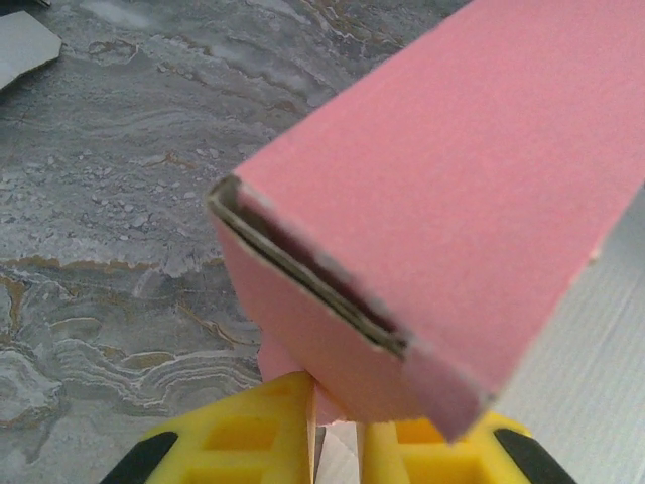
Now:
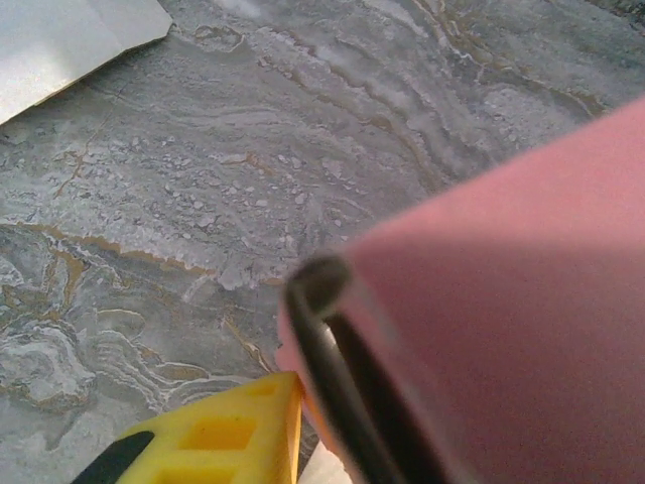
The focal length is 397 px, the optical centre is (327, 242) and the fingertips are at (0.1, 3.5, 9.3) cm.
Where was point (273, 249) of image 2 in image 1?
[209, 233]
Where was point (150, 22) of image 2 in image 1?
[39, 45]
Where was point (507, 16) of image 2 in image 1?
out of view
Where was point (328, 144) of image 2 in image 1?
[240, 132]
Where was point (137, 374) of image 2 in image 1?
[104, 372]
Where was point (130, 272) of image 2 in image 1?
[75, 282]
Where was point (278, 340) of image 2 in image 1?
[235, 311]
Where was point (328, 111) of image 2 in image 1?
[233, 103]
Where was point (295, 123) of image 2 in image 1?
[206, 118]
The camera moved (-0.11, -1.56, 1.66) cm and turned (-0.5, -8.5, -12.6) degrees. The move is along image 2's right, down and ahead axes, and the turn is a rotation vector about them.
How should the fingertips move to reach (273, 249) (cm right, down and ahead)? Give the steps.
Same point in image 1: (209, 233)
Lens distortion: small
Without the rotation = (209, 233) rotated by (0.5, 8.5, 12.6) degrees = (275, 211)
Disparity in y = 211 - 249 = -38 px
Pixels from centre = 211 - 242 = -31 px
Depth = (focal length · move down - pixels from centre · move ahead) / disparity = (397 · (-1.56) - (-31) · 1.66) / (-38) = (-619.32 - (-51.46)) / (-38) = -567.86 / (-38) = 14.9 cm
Right of the camera = (x - centre x) · depth / focal length = (273 - 327) · 14.9 / 397 = -2.0 cm
Down from the camera = (y - centre y) · depth / focal length = (249 - 242) · 14.9 / 397 = 0.3 cm
From the fingertips = (right, down, depth) - fingertips = (-2.0, 0.3, 14.9) - (0.1, 3.5, 9.3) = (-2.1, -3.2, 5.6) cm
Between the fingers? no
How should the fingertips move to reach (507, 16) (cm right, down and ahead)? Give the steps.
Same point in image 1: out of view, so can't triangulate
Estimated depth ≈ 22.3 cm
Right of the camera ≈ 10.3 cm
Down from the camera ≈ -12.9 cm
From the fingertips = (right, down, depth) - fingertips = (10.3, -12.9, 22.3) - (0.1, 3.5, 9.3) = (10.2, -16.4, 13.0) cm
Between the fingers? no
